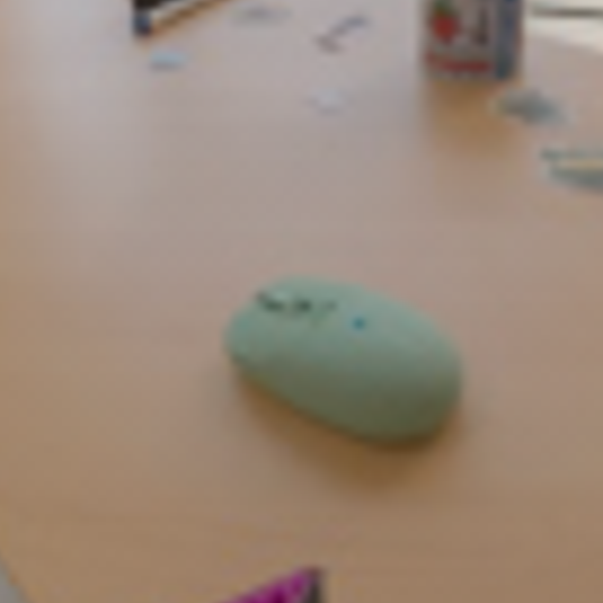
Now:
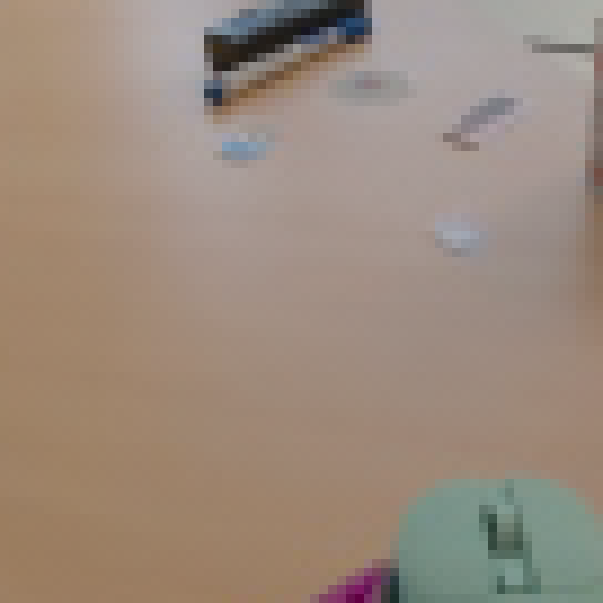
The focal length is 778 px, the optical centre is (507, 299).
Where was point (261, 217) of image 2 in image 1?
[185, 100]
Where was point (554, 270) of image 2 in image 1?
[394, 114]
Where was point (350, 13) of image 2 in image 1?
out of view
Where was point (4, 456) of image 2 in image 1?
[14, 254]
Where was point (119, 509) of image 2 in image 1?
[104, 267]
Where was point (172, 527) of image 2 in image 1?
[142, 270]
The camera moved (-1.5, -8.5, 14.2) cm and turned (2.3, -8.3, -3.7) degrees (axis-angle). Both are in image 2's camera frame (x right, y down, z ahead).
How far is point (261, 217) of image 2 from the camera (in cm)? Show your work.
Match in image 1: (185, 100)
Lens distortion: too large to triangulate
Depth ≈ 37.1 cm
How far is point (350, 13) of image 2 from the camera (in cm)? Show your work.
Match in image 1: out of view, so can't triangulate
Depth ≈ 54.7 cm
